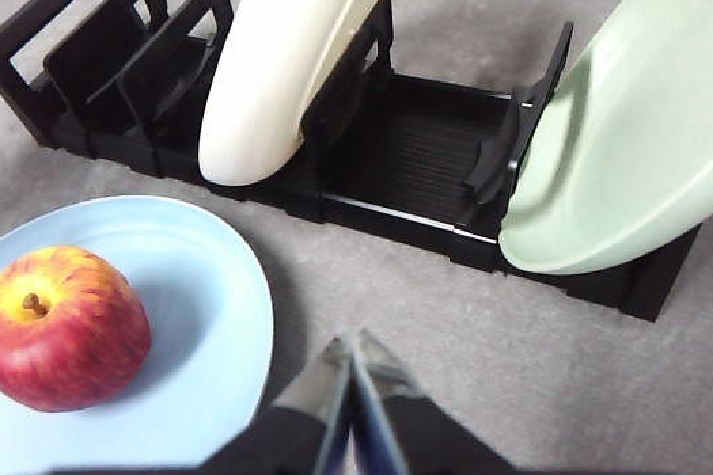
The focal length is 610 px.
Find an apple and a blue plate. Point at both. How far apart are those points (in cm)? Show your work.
Apple: pixel (59, 327), depth ≈ 25.4 cm
Blue plate: pixel (200, 357), depth ≈ 30.5 cm
Gap across the image ≈ 5.1 cm
Depth gap = 30.5 - 25.4 = 5.1 cm
Total distance = √(gap across the image² + depth gap²) = √(5.1² + 5.1²) = 7.2 cm
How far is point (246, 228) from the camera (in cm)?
35.8
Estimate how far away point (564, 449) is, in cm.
26.1
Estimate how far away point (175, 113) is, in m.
0.393
